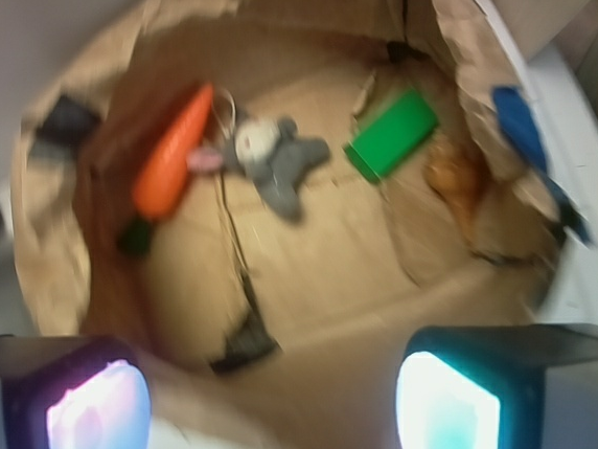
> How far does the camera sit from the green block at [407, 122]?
22.2cm
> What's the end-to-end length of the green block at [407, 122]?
6.3cm
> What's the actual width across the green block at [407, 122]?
2.9cm
